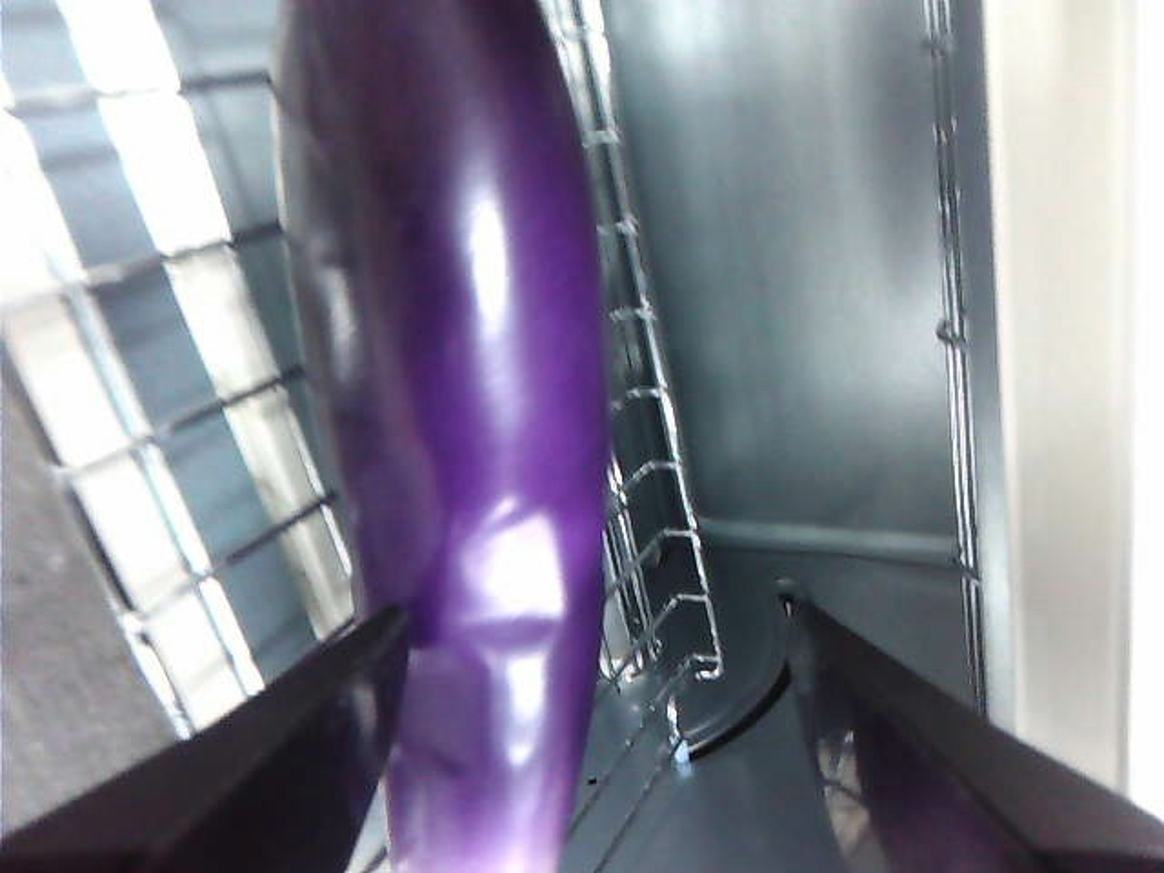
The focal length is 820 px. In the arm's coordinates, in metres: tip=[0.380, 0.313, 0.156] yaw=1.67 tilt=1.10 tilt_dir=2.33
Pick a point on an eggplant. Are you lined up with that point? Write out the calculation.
Eggplant: at (433, 195)
Spot straight below the gripper: (583, 630)
Gap right in the picture: about -0.039 m
Gap up in the picture: about 0.054 m
Picture right, in the arm's axes = (cos(yaw), sin(yaw)) = (cos(1.67), sin(1.67)) = (-0.099, 0.995)
Picture up, in the arm's axes = (-sin(yaw), cos(yaw)) = (-0.995, -0.099)
Move = gap right * picture right + gap up * picture up = -0.039 * (-0.099, 0.995) + 0.054 * (-0.995, -0.099) = (-0.050, -0.044) m
Goal = tip + move = (0.380, 0.313) + (-0.050, -0.044) = (0.330, 0.269) m
Length of the move = sqrt((-0.050)^2 + (-0.044)^2) = 0.067 m
Lined up (within 0.02 m)? 0.067 >= 0.02, so no
